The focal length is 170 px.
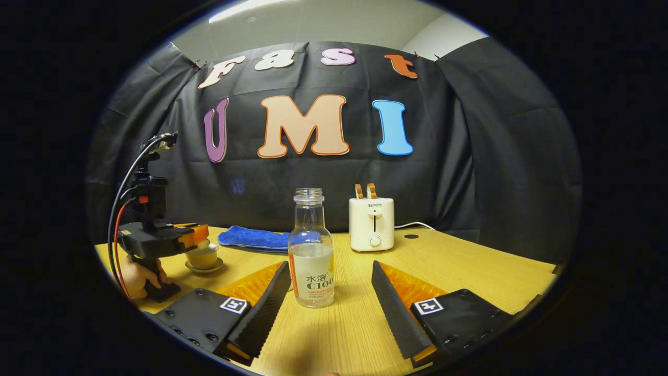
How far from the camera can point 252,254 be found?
0.395m

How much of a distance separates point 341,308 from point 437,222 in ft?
2.208

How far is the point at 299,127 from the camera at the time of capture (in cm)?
61.7

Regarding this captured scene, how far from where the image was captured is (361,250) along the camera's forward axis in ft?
1.415

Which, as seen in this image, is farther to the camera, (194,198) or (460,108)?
(460,108)

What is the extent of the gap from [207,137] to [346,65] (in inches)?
32.24

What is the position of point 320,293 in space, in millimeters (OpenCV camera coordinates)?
(-21, 159, 190)

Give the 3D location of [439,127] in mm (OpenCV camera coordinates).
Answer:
(518, -360, 654)

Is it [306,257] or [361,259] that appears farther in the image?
[361,259]

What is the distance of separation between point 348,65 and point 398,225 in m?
0.943

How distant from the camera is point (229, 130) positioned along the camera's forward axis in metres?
0.610

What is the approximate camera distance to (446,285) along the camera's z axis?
203 mm

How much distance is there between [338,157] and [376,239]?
1.254 feet

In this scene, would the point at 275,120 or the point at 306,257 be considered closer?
the point at 306,257

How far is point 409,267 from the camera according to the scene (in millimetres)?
310

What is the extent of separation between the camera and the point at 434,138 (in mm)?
653

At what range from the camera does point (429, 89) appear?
0.661 metres
